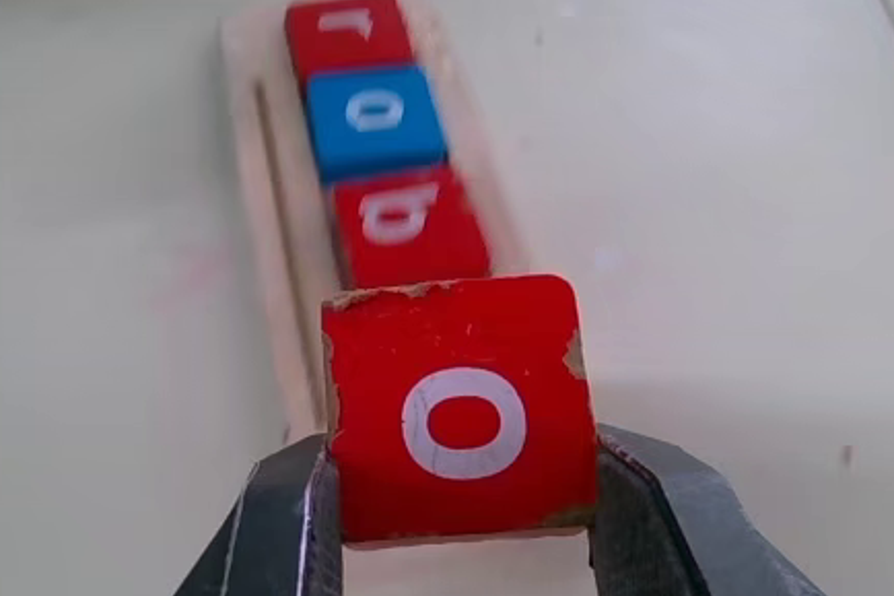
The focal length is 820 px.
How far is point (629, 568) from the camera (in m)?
0.08
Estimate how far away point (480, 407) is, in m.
0.10
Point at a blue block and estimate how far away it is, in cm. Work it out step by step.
Pixel: (371, 118)
Endpoints: (312, 130), (434, 109)
Apparent size = sqrt((434 - 312)**2 + (130 - 109)**2) = 124 px
Physical size ~ 3.1 cm
Distance = focal length * physical size / apparent size = 820 * 3.1 / 124 = 20.5 cm
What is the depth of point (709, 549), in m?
0.07
